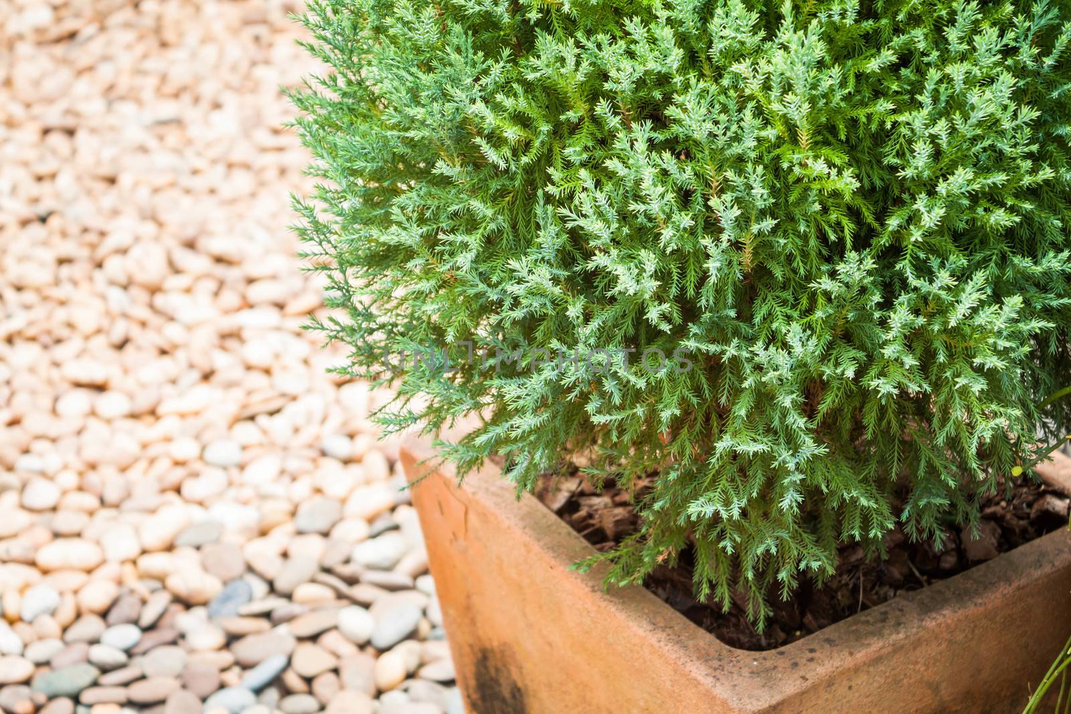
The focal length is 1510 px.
**Where along the depth axis is the spot at x=464, y=237, counting from the camera? Use a full sentence.**
The camera sees the spot at x=464, y=237 at a depth of 644 mm.

**Check whether the spot at x=478, y=90 lies at a greater depth than the pebble at x=67, y=681. Return a boolean.**
false

**Compute the depth difference, the spot at x=498, y=494 minus the spot at x=841, y=300. Use a full sentence.**
The front-to-back separation from the spot at x=841, y=300 back to the spot at x=498, y=494 is 134 mm.

